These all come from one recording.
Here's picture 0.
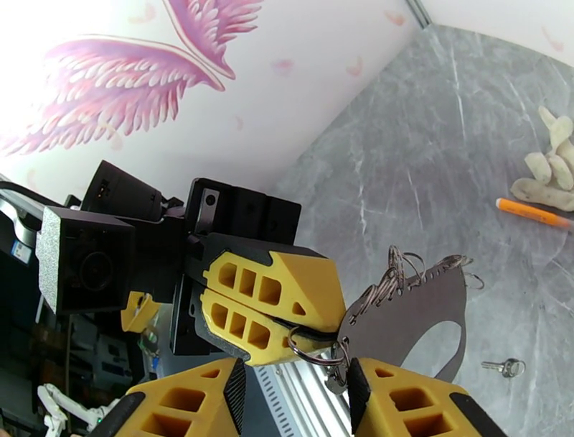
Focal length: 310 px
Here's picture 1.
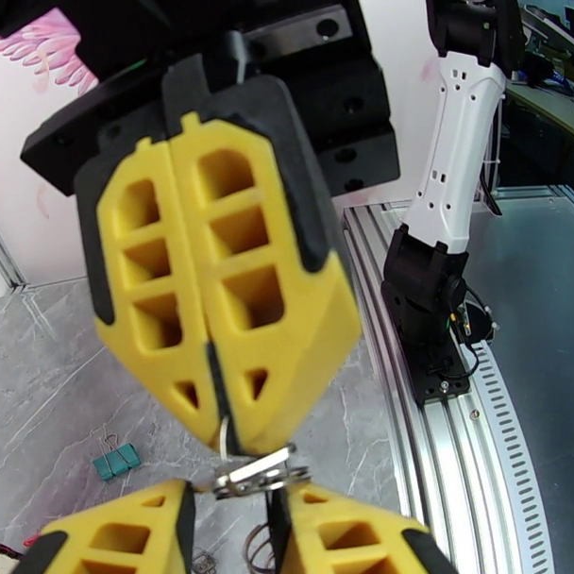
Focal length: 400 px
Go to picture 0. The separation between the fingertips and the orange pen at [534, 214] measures 38 centimeters.
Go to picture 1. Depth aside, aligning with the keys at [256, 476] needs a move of 0 centimeters to the right and 2 centimeters up.
